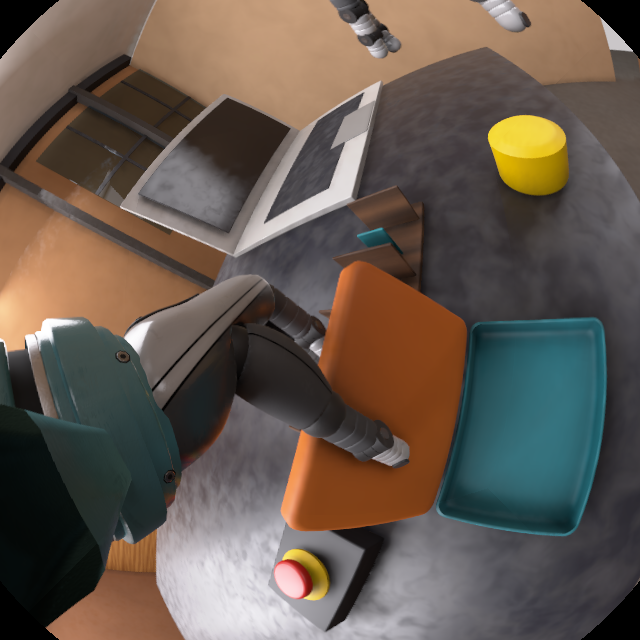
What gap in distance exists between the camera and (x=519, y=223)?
0.618 feet

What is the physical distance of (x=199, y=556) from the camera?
32.7 cm

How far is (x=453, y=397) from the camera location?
15.9 centimetres

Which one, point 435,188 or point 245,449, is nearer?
point 435,188

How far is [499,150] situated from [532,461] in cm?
28.9

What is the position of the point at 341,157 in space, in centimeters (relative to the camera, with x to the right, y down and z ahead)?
(4.9, -37.1, 48.4)

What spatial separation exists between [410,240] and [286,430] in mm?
291

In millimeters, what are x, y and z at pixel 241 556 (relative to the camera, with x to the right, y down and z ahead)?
(-128, 387, 261)

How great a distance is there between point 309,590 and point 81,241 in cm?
226.3

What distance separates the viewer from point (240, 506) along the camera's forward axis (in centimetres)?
31.0

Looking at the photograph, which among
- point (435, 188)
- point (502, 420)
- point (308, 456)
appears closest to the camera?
point (308, 456)

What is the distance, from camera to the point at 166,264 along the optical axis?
63.81 inches

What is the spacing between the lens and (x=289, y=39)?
1.080m

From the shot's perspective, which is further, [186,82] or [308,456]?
[186,82]

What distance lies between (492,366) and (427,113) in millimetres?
514

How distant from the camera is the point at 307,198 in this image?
0.499 metres

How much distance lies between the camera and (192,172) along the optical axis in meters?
0.631

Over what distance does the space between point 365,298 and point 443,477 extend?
6.62 inches

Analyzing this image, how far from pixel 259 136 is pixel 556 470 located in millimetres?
1148

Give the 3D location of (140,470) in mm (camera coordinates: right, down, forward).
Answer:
(-35, 30, 33)

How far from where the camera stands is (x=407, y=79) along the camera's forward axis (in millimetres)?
494

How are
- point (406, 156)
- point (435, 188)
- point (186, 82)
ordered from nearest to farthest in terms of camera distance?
point (435, 188) → point (406, 156) → point (186, 82)
